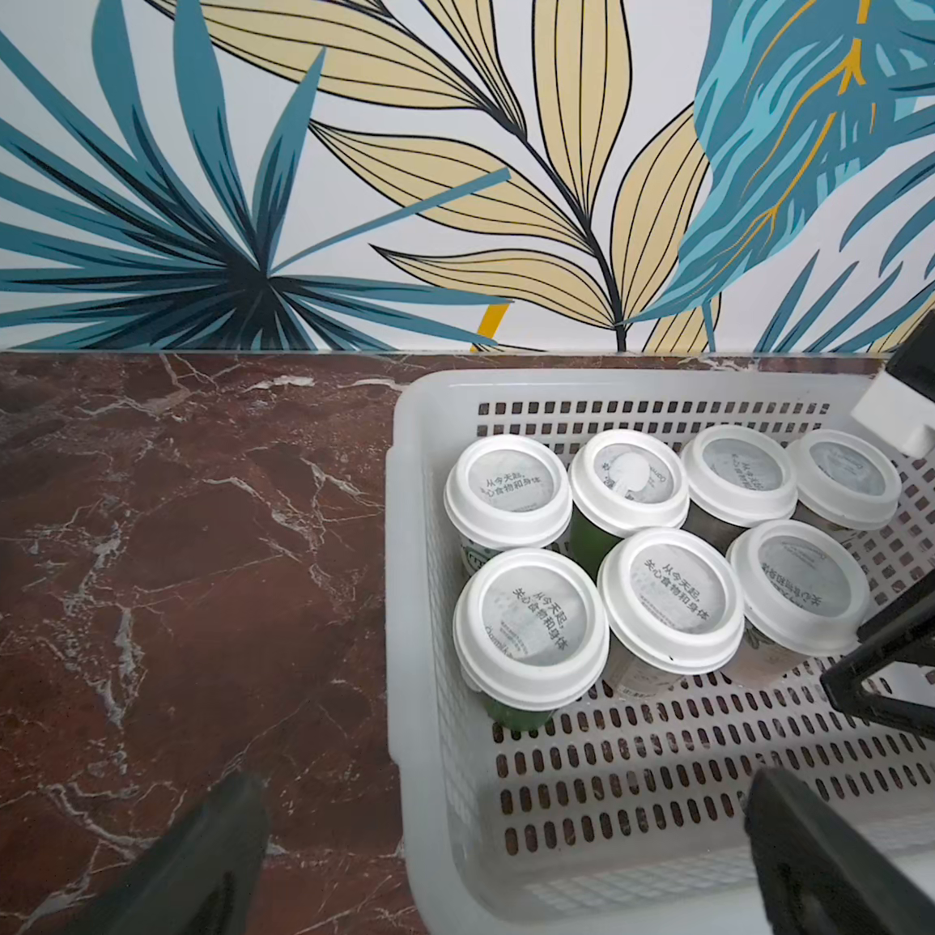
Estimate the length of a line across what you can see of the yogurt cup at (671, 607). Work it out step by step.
Physical span ≈ 7.3 cm
Endpoints: (666, 529), (676, 683)
Span in the image = √((676 - 666)² + (683 - 529)²) = 154 px
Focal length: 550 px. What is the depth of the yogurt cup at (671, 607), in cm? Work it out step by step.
Depth = focal length × physical span / span in the image = 550 × 7.3 / 154 = 26.1 cm
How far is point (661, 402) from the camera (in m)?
0.356
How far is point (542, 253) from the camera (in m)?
0.506
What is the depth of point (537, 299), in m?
0.535
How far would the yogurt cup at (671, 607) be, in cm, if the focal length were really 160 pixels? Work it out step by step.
Depth = focal length × physical span / span in the image = 160 × 7.3 / 154 = 7.6 cm
